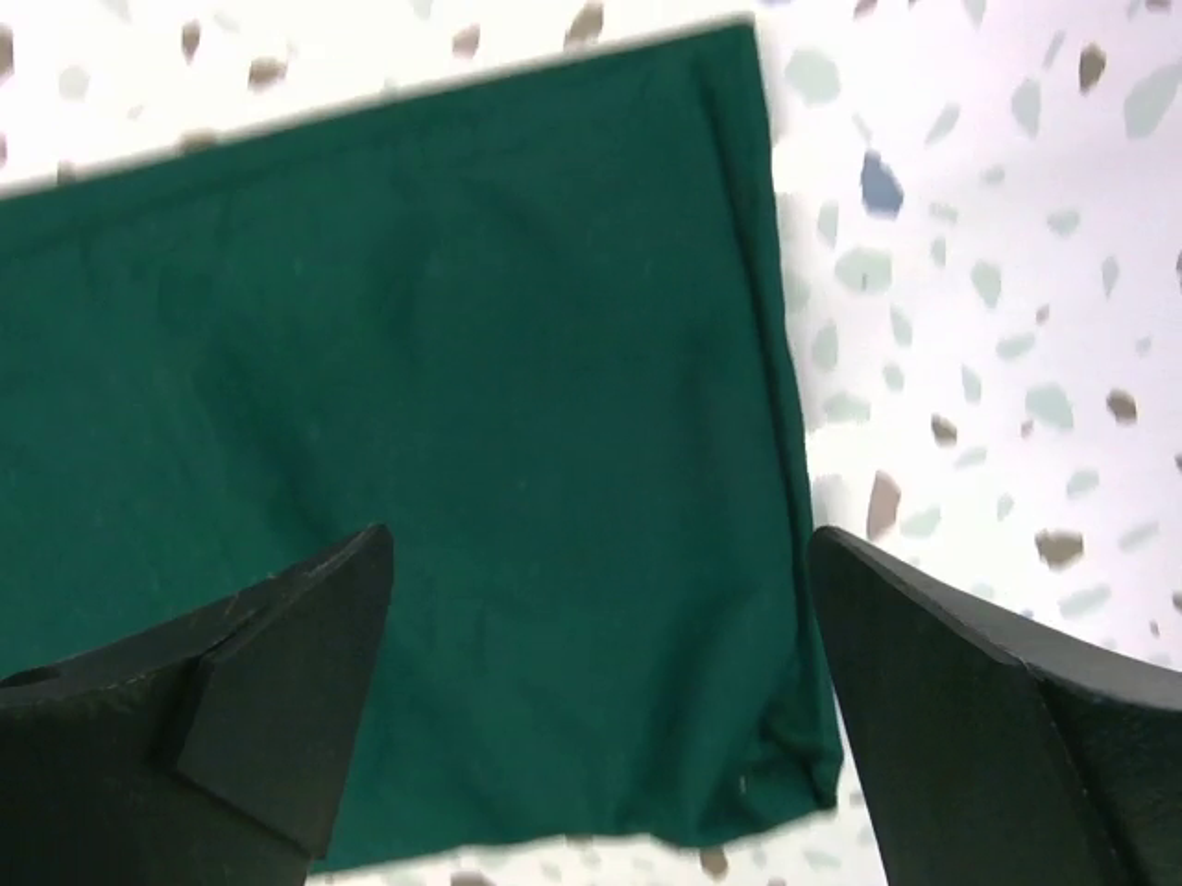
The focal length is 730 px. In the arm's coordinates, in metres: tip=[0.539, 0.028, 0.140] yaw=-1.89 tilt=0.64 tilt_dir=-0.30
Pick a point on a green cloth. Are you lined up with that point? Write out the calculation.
Green cloth: pixel (473, 318)
Spot straight below the gripper: (606, 426)
Offset right in the picture ~ -0.046 m
Offset up in the picture ~ 0.038 m
Picture right, in the arm's axes = (cos(yaw), sin(yaw)) = (cos(-1.89), sin(-1.89)) = (-0.314, -0.949)
Picture up, in the arm's axes = (-sin(yaw), cos(yaw)) = (0.949, -0.314)
Move = offset right * picture right + offset up * picture up = -0.046 * (-0.314, -0.949) + 0.038 * (0.949, -0.314) = (0.051, 0.032) m
New position = tip + move = (0.539, 0.028) + (0.051, 0.032) = (0.590, 0.060) m
Length of the move = sqrt(0.051**2 + 0.032**2) = 0.060 m
Lined up (within 0.02 m)? 0.060 >= 0.02, so no
